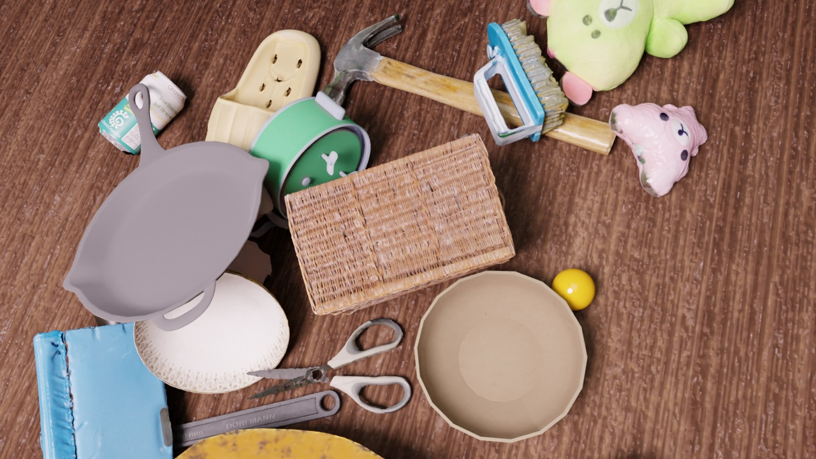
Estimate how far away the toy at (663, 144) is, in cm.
58.5
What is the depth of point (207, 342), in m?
0.555
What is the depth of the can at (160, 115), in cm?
71.6
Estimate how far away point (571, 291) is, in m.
0.537
